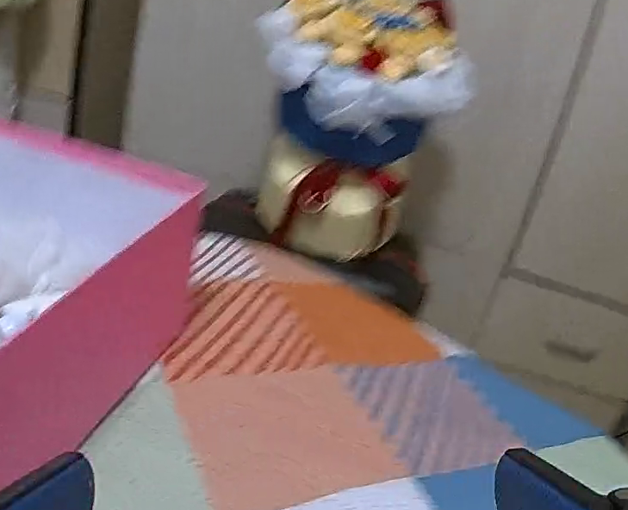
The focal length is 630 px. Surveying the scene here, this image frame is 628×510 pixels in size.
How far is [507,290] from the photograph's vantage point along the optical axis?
1056 millimetres

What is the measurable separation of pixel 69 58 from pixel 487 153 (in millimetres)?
805

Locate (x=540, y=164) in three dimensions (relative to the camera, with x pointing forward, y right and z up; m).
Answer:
(0.959, 0.354, 0.146)

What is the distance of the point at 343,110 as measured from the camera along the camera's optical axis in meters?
0.706

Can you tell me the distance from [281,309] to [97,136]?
0.944 metres

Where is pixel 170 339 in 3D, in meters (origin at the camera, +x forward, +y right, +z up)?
(0.419, -0.095, -0.056)

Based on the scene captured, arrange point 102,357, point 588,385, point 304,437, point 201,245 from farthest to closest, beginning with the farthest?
1. point 588,385
2. point 201,245
3. point 304,437
4. point 102,357

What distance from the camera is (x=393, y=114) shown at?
0.725 metres

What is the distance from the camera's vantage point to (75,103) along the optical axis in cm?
85.8

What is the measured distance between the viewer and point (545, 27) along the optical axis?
872mm

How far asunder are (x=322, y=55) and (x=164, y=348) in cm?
41.7

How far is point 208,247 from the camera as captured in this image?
56.6cm

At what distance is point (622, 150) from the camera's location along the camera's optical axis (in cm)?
91.8

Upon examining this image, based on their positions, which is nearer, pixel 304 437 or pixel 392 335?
pixel 304 437

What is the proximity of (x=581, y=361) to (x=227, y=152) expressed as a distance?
722mm

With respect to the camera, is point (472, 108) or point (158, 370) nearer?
point (158, 370)

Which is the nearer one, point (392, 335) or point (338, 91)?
point (392, 335)

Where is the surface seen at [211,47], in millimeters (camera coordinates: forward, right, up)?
(988, -162, 335)

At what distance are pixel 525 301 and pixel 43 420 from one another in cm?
91.7

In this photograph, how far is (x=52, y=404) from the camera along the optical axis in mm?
287

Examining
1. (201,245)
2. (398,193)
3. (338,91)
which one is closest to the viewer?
(201,245)

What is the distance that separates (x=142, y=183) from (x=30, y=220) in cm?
11.1

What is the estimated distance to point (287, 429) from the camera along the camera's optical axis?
1.240ft
